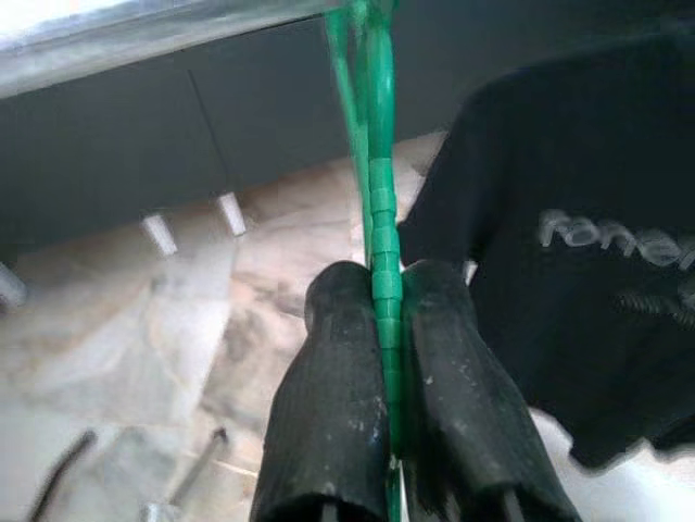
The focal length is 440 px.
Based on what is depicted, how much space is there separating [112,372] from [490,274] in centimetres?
81.8

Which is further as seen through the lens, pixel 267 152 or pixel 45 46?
pixel 267 152

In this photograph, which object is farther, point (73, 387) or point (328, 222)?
point (328, 222)

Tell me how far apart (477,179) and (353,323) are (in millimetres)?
292

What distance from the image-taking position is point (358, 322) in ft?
0.240

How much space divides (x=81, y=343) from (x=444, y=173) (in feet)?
3.032

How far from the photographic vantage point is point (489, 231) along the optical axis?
0.371 m

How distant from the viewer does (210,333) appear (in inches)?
37.04

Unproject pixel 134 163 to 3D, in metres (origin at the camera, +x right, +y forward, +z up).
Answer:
(-0.405, 0.820, 0.190)

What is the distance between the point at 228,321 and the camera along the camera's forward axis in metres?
0.957

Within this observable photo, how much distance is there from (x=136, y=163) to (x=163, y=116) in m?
0.112

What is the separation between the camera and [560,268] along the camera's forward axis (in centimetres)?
36.8

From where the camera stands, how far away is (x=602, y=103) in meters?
0.246

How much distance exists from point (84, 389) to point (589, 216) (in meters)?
0.947

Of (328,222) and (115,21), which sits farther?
(328,222)

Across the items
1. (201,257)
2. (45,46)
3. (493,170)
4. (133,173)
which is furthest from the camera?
(201,257)

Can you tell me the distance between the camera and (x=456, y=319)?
0.070 meters

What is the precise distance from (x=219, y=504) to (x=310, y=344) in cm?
78.2

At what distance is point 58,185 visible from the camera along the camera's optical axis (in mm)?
812

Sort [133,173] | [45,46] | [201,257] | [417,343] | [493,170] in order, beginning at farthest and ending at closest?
1. [201,257]
2. [133,173]
3. [45,46]
4. [493,170]
5. [417,343]

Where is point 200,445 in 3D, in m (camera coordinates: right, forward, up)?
(-0.268, 0.787, -0.326)

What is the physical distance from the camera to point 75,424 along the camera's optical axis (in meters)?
0.828

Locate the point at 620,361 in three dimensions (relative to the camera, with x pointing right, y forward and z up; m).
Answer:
(0.268, 0.429, -0.095)
